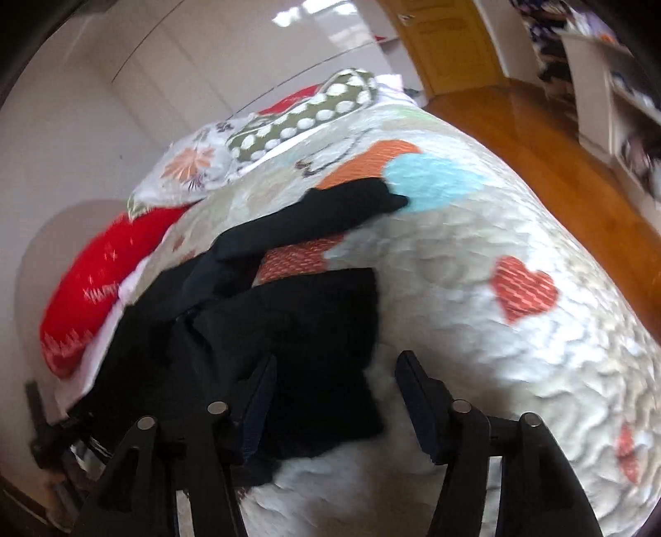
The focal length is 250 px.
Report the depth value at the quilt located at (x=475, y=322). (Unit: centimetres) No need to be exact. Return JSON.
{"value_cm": 11}

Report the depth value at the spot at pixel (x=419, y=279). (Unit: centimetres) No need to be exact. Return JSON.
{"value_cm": 14}

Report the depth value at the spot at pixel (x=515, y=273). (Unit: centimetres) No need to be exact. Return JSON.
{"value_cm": 11}

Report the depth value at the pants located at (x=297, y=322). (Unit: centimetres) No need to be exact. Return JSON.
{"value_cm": 14}

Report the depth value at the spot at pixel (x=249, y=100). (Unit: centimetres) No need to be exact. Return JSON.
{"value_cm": 156}

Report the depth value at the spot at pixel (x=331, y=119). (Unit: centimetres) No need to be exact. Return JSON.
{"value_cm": 49}

